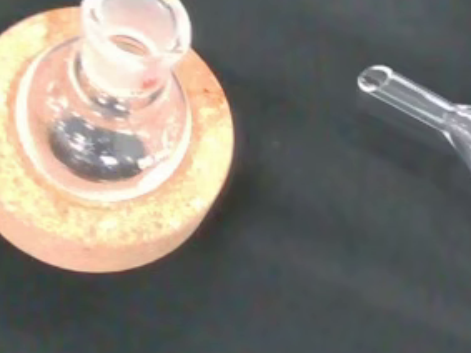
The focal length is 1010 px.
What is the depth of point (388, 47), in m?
0.39
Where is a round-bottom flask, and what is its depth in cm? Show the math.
Position in the image: (104, 114)
Opposite edges: (19, 89), (182, 89)
Apparent size = 182 - 19 = 163 px
Physical size ≈ 4.7 cm
Depth = focal length · physical size / apparent size = 1010 · 4.7 / 163 = 29.1 cm
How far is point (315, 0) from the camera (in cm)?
38.4
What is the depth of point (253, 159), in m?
0.36
